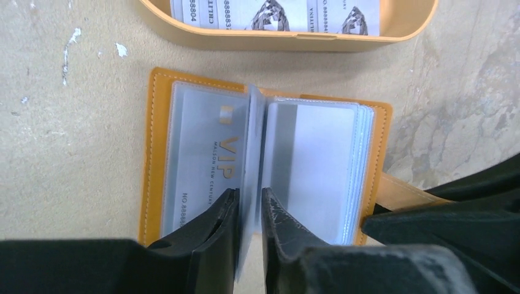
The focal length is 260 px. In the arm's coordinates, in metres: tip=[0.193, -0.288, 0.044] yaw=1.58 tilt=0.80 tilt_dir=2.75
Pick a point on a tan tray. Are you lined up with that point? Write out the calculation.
Tan tray: pixel (406, 15)
Where the gripper would land if lowered straight down: (233, 180)
Error right in the picture ~ 0.119 m
Error up in the picture ~ 0.115 m
Picture right, in the arm's axes = (cos(yaw), sin(yaw)) = (cos(1.58), sin(1.58)) = (-0.009, 1.000)
Picture up, in the arm's axes = (-sin(yaw), cos(yaw)) = (-1.000, -0.009)
Move = error right * picture right + error up * picture up = 0.119 * (-0.009, 1.000) + 0.115 * (-1.000, -0.009) = (-0.116, 0.118) m
Goal = tip + move = (0.193, -0.288) + (-0.116, 0.118) = (0.077, -0.170) m
Length of the move = sqrt((-0.116)**2 + 0.118**2) = 0.165 m
Lined up (within 0.02 m)? 0.165 >= 0.02, so no
